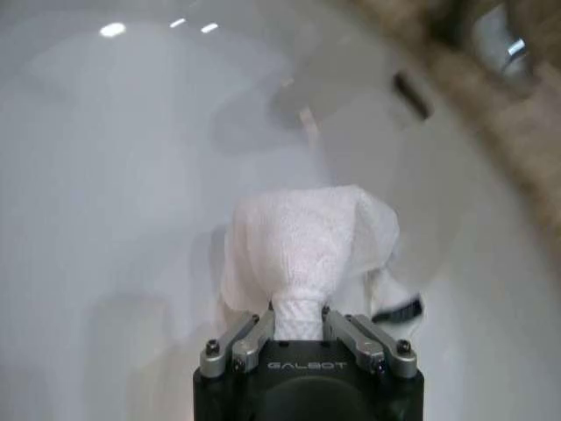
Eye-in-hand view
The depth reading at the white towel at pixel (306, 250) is one hundred eighty millimetres.
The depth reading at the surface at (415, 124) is two hundred seventy millimetres.
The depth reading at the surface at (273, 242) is one hundred eighty-six millimetres.
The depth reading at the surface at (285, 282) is one hundred seventy-three millimetres.
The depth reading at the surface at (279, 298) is one hundred seventy millimetres.
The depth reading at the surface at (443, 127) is two hundred forty-four millimetres.
